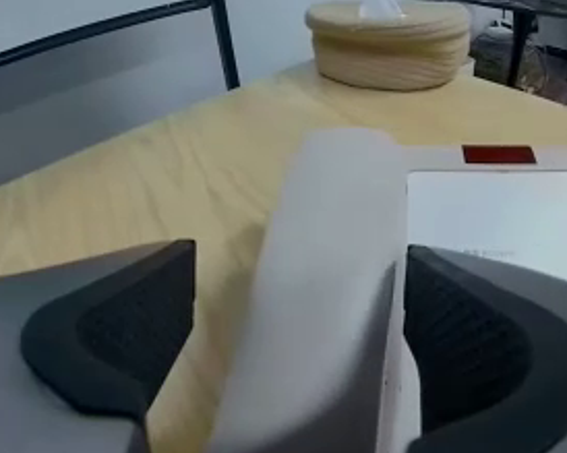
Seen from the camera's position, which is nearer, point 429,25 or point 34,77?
point 429,25

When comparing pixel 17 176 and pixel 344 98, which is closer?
pixel 344 98

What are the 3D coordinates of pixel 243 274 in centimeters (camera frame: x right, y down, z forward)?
(-2.6, 3.1, 21.1)

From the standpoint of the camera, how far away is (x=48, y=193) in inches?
11.97

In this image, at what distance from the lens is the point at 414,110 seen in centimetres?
29.8

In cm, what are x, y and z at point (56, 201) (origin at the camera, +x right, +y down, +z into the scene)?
(-23.1, -1.0, 29.2)

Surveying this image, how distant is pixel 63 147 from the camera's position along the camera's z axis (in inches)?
29.65

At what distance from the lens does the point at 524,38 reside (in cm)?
88.8

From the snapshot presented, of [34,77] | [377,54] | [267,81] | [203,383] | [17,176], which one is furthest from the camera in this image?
[17,176]

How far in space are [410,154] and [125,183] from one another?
26.4cm

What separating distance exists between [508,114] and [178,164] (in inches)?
13.52

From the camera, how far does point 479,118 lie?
0.886 ft

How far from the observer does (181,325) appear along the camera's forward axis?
100 millimetres

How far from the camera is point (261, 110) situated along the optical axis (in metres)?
0.347

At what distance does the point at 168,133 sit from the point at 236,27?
0.608m

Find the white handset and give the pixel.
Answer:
(315, 348)

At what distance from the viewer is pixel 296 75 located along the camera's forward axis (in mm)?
396

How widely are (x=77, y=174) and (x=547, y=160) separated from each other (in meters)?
0.412
